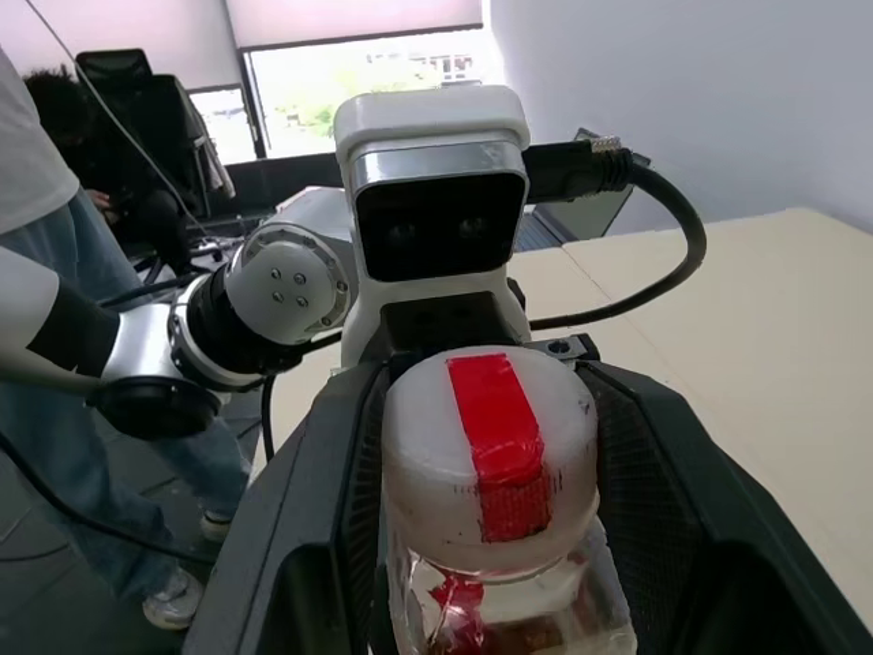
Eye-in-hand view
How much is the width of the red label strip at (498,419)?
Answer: 1.1 centimetres
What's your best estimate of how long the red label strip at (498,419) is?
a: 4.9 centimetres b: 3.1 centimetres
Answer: b
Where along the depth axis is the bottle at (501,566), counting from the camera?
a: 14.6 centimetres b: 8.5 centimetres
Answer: b
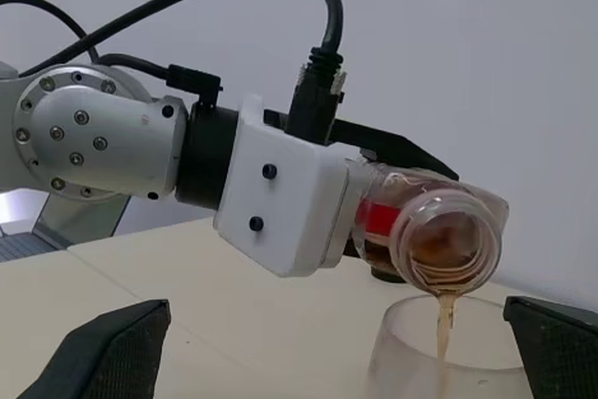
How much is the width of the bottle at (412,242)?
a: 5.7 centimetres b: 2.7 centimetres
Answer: a
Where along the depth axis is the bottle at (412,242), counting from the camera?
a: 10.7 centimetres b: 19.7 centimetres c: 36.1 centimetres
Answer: b
